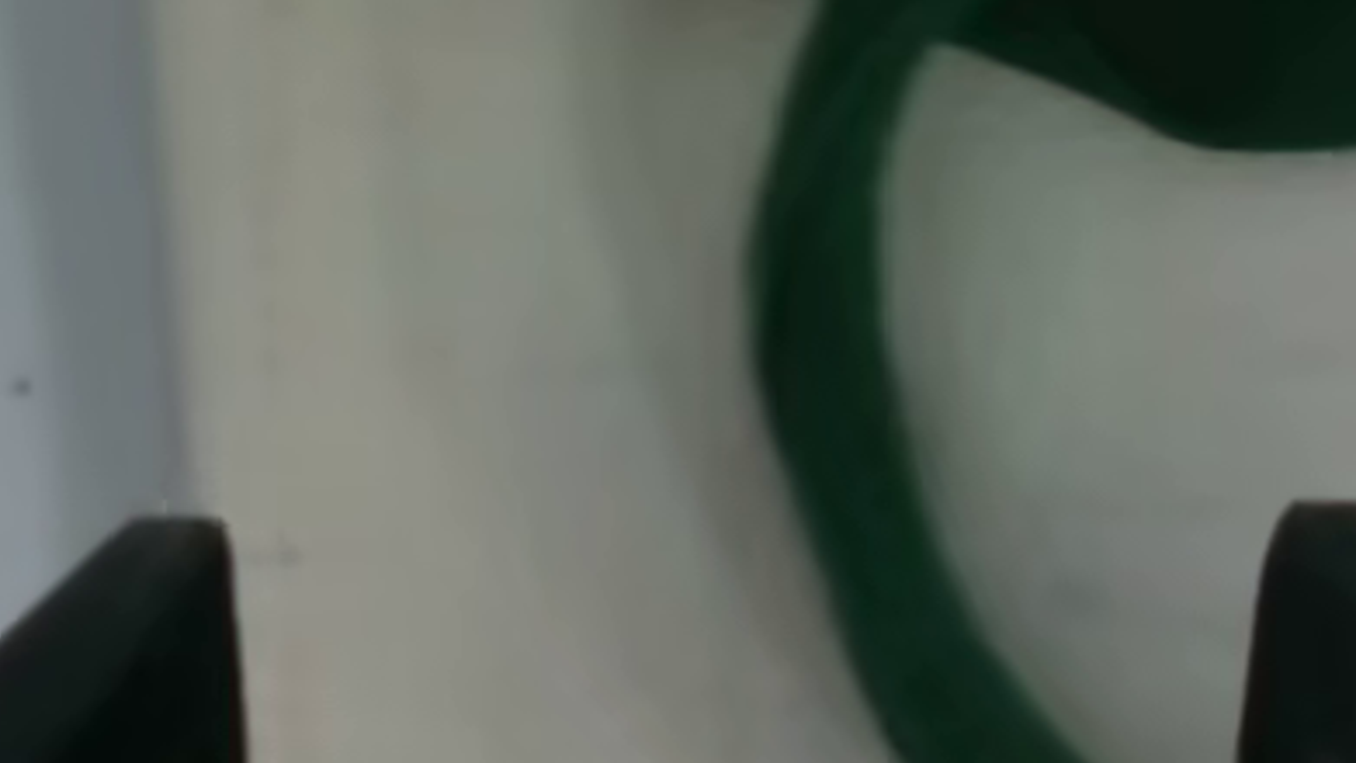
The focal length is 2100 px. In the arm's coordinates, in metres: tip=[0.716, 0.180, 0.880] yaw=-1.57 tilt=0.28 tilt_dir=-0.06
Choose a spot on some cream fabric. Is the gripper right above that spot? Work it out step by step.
Cream fabric: at (497, 352)
Going straight down, the gripper lands at: (691, 272)
Gap right in the image ≈ -0.024 m
Gap up in the image ≈ -0.010 m
Image right, in the arm's axes = (cos(yaw), sin(yaw)) = (cos(-1.57), sin(-1.57)) = (0.001, -1.000)
Image up, in the arm's axes = (-sin(yaw), cos(yaw)) = (1.000, 0.001)
Move = gap right * image right + gap up * image up = -0.024 * (0.001, -1.000) + (-0.010) * (1.000, 0.001) = (-0.010, 0.024) m
Goal = tip + move = (0.716, 0.180) + (-0.010, 0.024) = (0.706, 0.204) m
Distance to move = sqrt((-0.010)^2 + 0.024^2) = 0.026 m
Lined up (within 0.02 m)? 0.026 >= 0.02, so no
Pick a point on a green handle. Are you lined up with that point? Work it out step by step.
Green handle: at (827, 268)
Going straight down, the gripper lands at: (691, 272)
Gap right in the image ≈ 0.015 m
Gap up in the image ≈ 0.001 m
Image right, in the arm's axes = (cos(yaw), sin(yaw)) = (cos(-1.57), sin(-1.57)) = (0.001, -1.000)
Image up, in the arm's axes = (-sin(yaw), cos(yaw)) = (1.000, 0.001)
Move = gap right * image right + gap up * image up = 0.015 * (0.001, -1.000) + 0.001 * (1.000, 0.001) = (0.001, -0.015) m
Goal = tip + move = (0.716, 0.180) + (0.001, -0.015) = (0.717, 0.165) m
Distance to move = sqrt(0.001^2 + (-0.015)^2) = 0.015 m
Lined up (within 0.02 m)? 0.015 < 0.02, so yes
